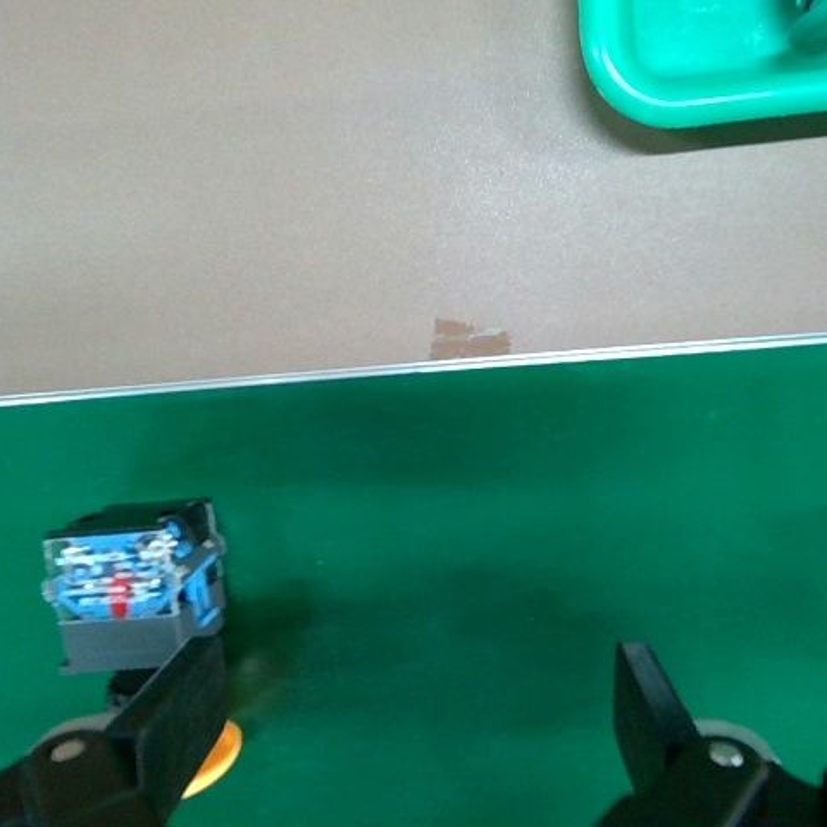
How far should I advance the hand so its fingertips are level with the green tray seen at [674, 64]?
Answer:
Approx. 87 mm
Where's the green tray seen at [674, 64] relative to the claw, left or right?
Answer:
Right
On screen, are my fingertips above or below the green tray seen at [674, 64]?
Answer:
Below
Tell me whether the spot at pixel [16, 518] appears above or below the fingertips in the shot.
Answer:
Above
